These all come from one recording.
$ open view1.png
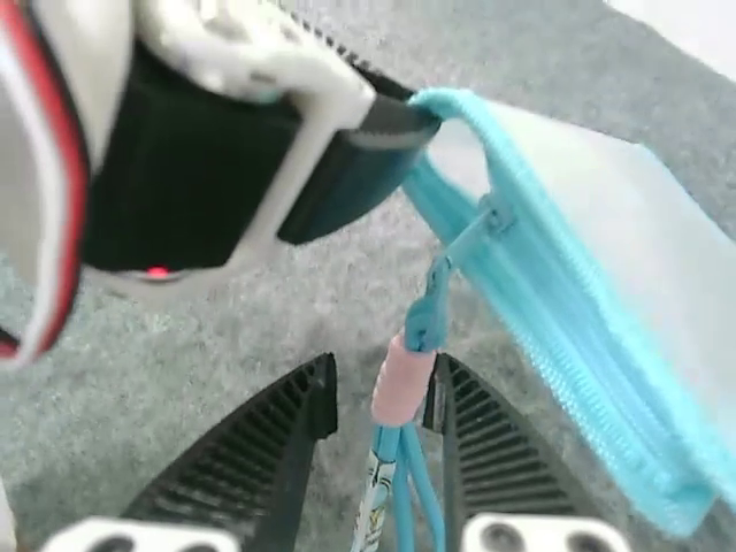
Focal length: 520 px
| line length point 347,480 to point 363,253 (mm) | 107 |
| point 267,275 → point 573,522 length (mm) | 190 |
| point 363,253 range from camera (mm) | 258 |
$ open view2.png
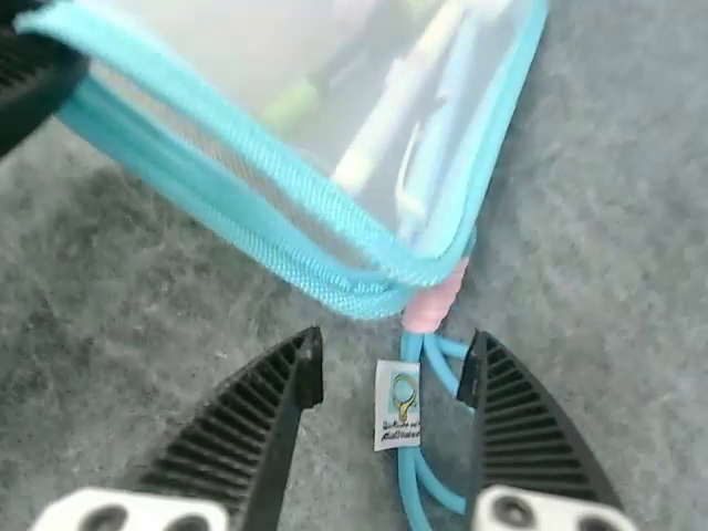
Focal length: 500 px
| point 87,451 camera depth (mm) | 163 |
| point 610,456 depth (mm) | 201 |
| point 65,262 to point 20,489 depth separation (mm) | 25 |
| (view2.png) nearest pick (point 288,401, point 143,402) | point 288,401 |
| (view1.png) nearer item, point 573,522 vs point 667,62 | point 573,522 |
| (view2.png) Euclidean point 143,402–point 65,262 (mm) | 58 |
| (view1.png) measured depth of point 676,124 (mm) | 352 |
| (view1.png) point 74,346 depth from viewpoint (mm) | 216 |
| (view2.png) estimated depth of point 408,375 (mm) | 187 |
